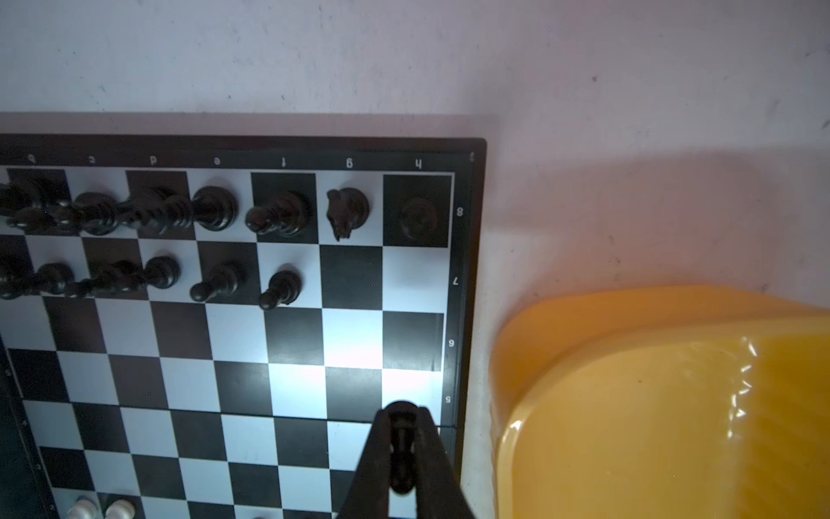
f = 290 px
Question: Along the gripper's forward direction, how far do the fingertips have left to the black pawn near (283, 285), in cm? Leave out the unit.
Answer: 5.9

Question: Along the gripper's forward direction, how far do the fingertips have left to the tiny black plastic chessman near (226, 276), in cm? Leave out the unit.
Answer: 6.3

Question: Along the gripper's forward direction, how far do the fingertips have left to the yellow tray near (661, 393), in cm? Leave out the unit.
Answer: 5.1

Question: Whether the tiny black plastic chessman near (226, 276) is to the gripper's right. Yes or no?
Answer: No.

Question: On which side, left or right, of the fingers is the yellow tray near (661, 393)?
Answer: right

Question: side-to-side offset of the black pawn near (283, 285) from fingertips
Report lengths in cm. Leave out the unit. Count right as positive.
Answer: -5.4

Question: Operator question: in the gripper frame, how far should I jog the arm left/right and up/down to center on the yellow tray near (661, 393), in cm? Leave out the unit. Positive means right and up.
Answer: 14.9, -5.0

